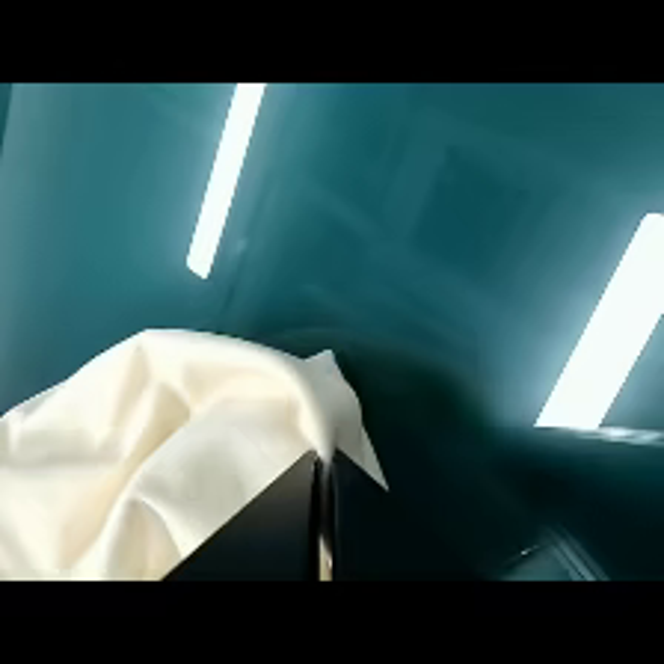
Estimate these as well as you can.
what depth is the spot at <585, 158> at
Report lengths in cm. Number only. 14.6
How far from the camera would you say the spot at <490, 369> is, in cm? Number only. 16.6
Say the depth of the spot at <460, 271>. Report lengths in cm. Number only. 16.9
